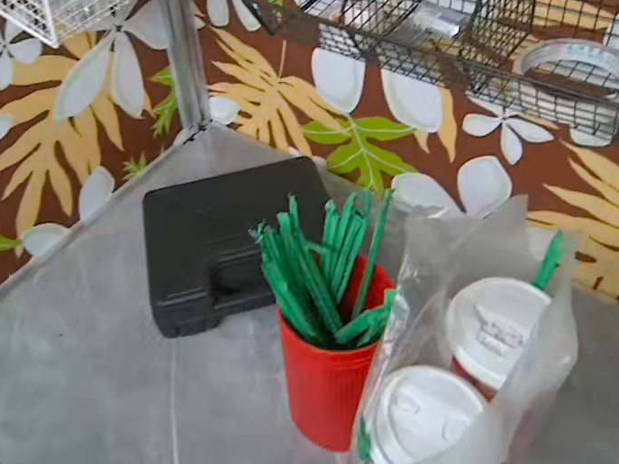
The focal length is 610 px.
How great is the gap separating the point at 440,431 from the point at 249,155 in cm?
58.7

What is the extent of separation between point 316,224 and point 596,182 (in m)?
0.296

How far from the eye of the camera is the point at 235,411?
0.640m

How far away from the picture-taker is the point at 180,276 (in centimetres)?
67.3

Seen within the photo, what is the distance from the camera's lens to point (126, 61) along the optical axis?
845 millimetres

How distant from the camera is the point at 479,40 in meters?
0.580

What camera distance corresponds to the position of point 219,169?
919mm

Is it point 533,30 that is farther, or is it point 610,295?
point 610,295

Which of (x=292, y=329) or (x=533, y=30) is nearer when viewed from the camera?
(x=292, y=329)

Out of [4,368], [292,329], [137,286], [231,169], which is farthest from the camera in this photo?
[231,169]

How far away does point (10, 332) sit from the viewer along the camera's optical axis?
709 mm

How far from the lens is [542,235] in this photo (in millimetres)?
756

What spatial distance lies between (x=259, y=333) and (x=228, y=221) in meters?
0.129

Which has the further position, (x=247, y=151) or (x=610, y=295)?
(x=247, y=151)

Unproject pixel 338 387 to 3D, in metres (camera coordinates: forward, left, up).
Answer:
(0.536, -0.021, -0.122)

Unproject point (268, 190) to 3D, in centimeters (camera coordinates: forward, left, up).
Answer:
(75.9, 5.6, 5.0)

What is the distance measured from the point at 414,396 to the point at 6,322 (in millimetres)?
521

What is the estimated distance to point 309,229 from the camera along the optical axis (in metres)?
0.713

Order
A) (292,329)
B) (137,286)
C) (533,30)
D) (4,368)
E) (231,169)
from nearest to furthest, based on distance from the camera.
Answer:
(292,329), (533,30), (4,368), (137,286), (231,169)

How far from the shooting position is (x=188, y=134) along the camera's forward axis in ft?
3.279

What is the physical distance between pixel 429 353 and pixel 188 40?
624 mm

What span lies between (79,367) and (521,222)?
1.598 ft

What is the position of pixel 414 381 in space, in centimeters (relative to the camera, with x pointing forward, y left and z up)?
(44.9, -7.1, -9.7)
